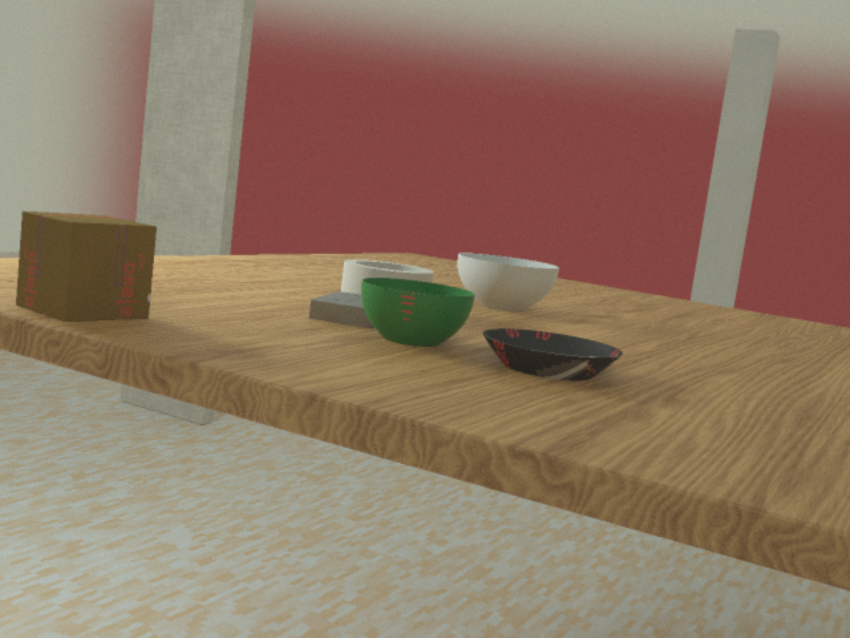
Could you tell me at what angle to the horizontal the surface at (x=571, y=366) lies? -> ~48 degrees
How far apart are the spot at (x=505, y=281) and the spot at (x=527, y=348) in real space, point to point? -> ~389 millimeters
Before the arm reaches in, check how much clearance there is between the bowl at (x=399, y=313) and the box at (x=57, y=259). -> ~183 millimeters
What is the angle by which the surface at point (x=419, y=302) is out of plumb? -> ~5 degrees
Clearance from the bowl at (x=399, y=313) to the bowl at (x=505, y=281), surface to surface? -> ~238 millimeters
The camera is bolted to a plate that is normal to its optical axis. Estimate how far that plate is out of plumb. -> ~8 degrees
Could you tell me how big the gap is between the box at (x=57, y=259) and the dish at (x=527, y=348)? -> ~287 millimeters
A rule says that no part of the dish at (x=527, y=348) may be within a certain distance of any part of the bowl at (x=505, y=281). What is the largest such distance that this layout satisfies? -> ~275 millimeters
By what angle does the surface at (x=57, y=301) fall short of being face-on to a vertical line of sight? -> ~90 degrees
